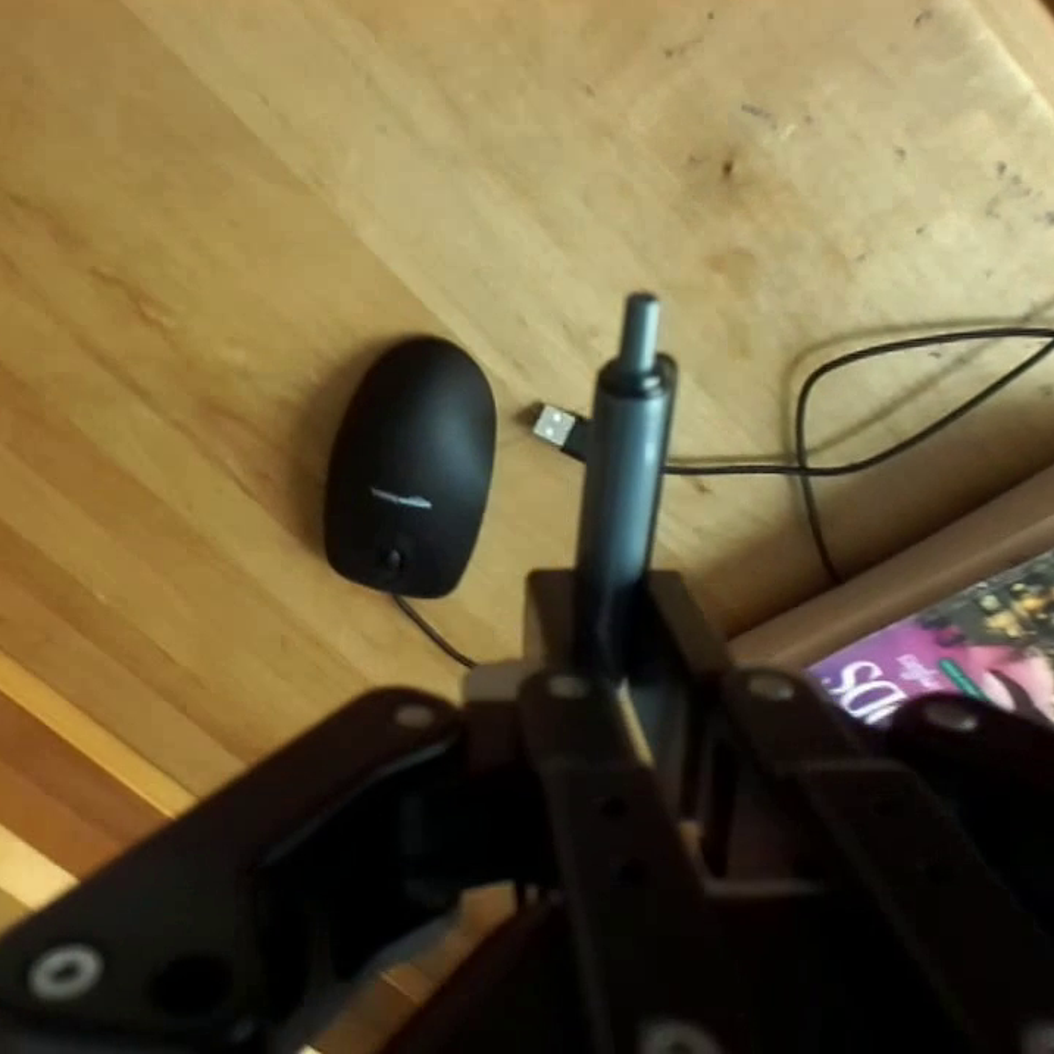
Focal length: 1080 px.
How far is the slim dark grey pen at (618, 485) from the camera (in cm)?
15.8
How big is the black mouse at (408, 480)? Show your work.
Physical size ~ 10.1 cm
Endpoints: (386, 592), (436, 338)
Size in pixels = sqrt((436 - 386)**2 + (592 - 338)**2) = 259 px
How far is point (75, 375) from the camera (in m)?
0.420
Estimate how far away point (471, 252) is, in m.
0.367
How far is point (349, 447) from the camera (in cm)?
38.8
